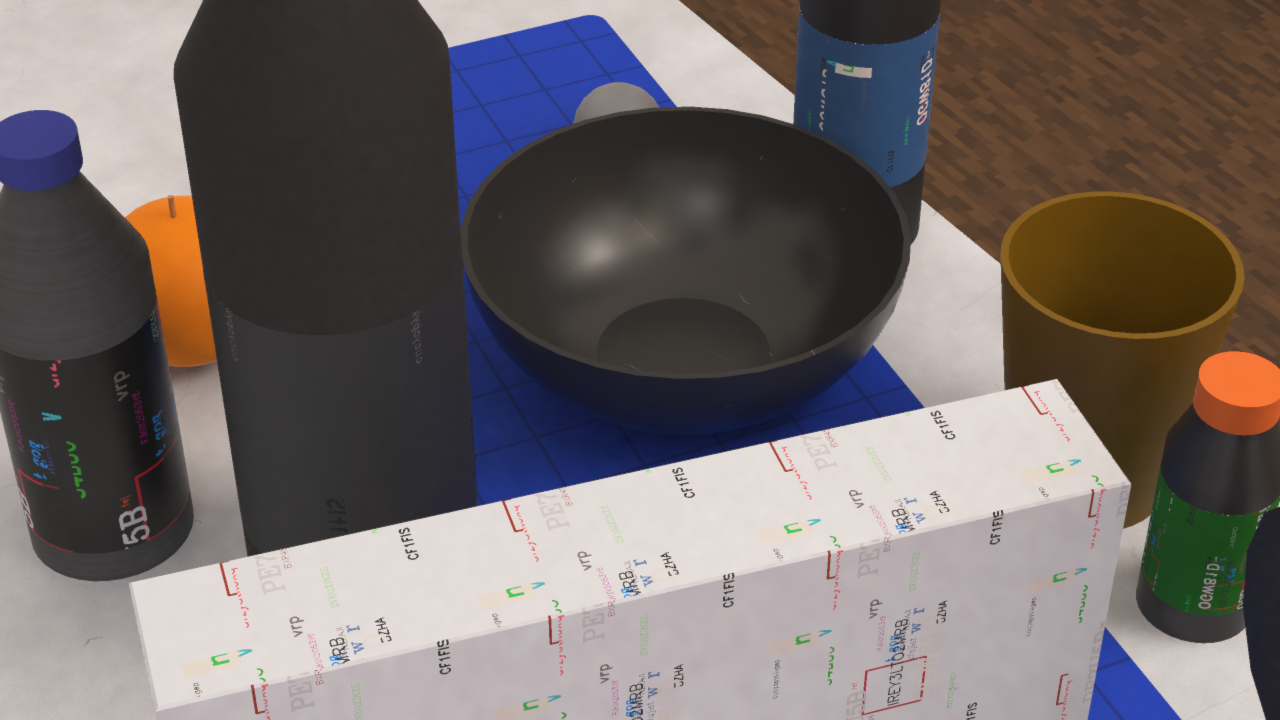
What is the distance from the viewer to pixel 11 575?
0.891m

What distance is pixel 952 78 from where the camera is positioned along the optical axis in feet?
8.533

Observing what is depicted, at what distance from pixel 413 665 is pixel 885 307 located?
1.132 ft

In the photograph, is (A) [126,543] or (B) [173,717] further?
(A) [126,543]

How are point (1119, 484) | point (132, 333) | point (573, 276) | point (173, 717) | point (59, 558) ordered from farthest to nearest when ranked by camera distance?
point (573, 276) → point (59, 558) → point (132, 333) → point (1119, 484) → point (173, 717)

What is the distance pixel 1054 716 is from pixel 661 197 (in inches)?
14.76

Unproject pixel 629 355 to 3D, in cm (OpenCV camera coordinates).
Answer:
(-0.4, -0.2, 98.5)

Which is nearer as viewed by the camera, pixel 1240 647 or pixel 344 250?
pixel 344 250

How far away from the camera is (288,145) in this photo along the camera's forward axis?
710mm

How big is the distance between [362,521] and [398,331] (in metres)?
0.083

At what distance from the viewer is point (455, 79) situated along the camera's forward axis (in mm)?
1156

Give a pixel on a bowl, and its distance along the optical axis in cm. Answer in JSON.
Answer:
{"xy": [685, 265], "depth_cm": 102.5}

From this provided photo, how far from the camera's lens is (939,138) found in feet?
8.236

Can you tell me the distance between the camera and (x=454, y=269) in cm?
78.2

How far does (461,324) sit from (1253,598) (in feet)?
0.917

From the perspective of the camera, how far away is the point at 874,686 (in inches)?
27.00

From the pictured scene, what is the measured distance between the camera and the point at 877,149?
100.2 cm

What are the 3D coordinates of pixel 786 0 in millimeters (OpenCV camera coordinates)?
(173, -424, 2729)
